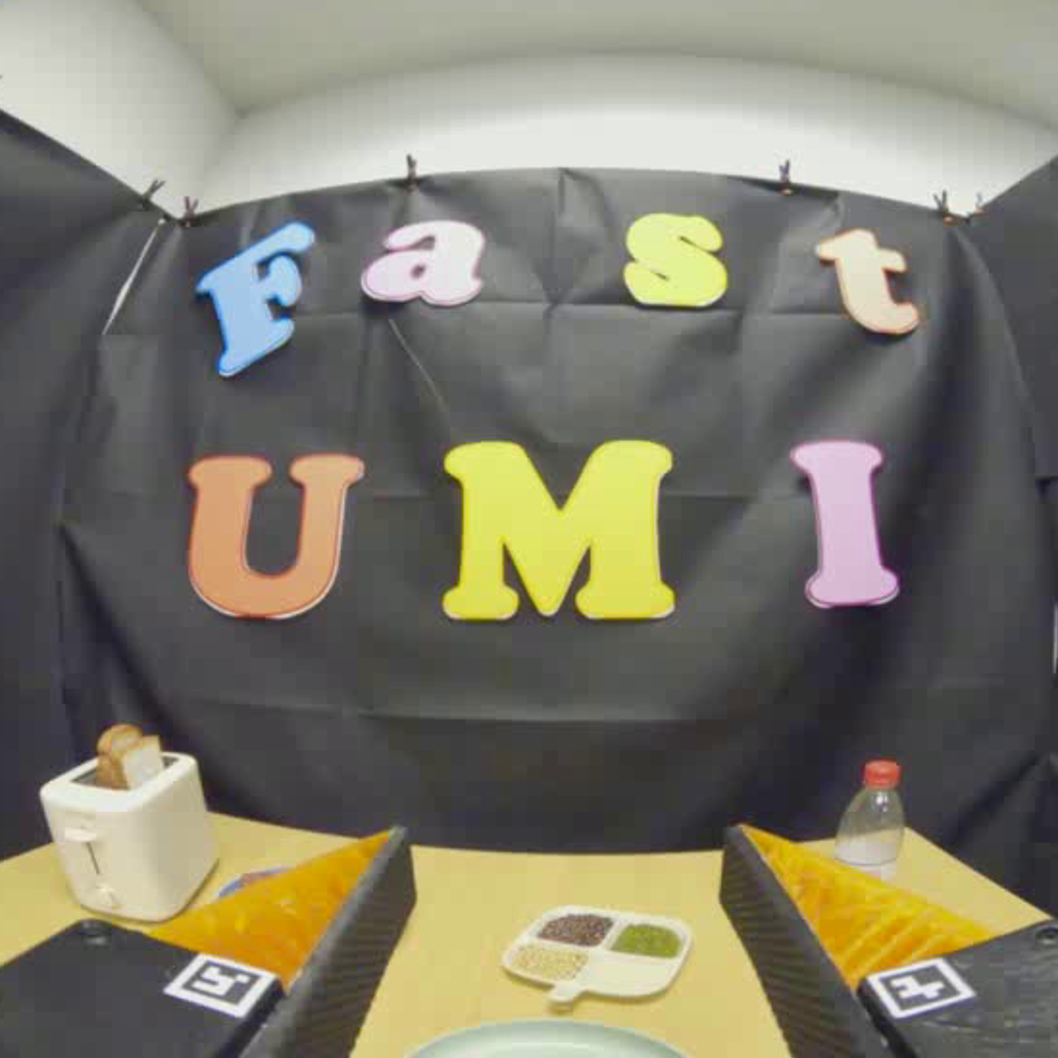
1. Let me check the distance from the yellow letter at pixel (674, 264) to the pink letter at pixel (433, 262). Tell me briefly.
That's roughly 17.6 inches.
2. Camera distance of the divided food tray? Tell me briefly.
Its depth is about 18.6 inches.
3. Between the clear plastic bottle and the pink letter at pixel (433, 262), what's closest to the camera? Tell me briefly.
Should be the clear plastic bottle.
